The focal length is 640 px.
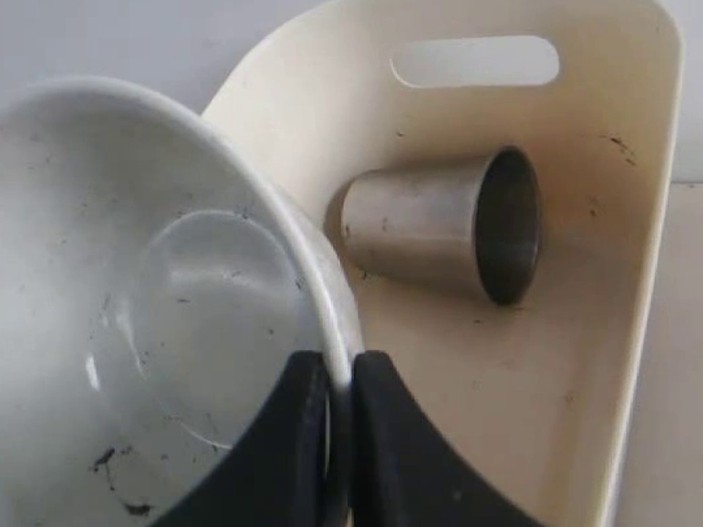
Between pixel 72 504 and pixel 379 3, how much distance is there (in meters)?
0.223

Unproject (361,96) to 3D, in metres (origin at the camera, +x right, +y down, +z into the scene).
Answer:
(0.005, -0.082, 0.313)

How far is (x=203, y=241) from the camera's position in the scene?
0.165 metres

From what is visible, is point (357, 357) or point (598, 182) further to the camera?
point (598, 182)

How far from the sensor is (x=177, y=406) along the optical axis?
0.552 ft

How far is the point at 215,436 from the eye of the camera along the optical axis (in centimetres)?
16.5

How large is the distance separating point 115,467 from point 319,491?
103 millimetres

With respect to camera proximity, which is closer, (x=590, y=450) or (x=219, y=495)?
(x=219, y=495)

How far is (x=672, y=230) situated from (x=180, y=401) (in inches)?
10.22

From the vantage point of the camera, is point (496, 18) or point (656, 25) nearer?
point (656, 25)

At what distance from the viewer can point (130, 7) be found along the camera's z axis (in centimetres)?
32.9

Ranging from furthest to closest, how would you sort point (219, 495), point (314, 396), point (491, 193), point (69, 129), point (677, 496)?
point (491, 193) > point (677, 496) > point (69, 129) > point (314, 396) > point (219, 495)

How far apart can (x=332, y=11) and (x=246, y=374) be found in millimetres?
182

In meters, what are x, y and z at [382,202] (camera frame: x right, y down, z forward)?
(0.015, -0.030, 0.318)

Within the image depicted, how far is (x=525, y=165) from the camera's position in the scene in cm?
31.3

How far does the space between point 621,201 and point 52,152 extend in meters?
0.246

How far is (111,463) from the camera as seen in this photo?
0.525 ft

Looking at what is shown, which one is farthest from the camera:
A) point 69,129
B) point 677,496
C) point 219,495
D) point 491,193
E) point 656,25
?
point 491,193

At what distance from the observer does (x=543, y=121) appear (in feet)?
0.962

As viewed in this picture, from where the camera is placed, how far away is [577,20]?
0.244 meters

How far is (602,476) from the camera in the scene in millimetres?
267

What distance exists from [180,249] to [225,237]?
0.046 ft

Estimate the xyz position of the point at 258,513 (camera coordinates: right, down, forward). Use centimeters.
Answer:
(-1.0, 2.6, 7.0)
